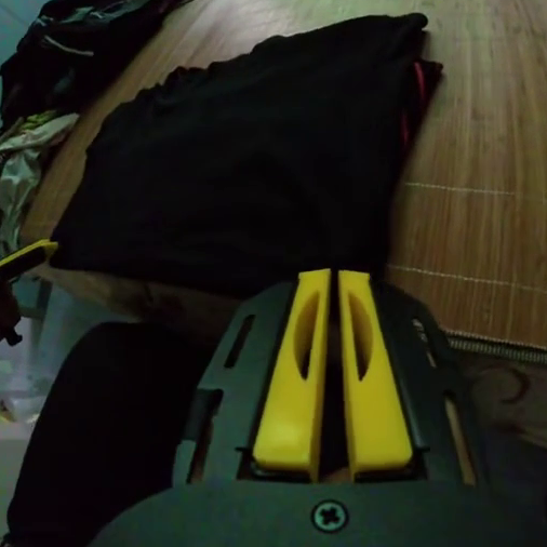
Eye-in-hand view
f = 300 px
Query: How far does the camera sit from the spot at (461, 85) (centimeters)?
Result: 19.3 cm.
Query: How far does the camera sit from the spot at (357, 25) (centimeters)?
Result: 25.0 cm.
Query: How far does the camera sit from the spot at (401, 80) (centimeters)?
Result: 20.0 cm.
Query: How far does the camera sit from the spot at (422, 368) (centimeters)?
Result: 7.0 cm.
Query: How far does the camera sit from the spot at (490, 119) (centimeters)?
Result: 17.3 cm.
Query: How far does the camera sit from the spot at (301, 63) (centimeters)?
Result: 27.6 cm.
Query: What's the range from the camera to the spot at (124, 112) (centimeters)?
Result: 45.4 cm.
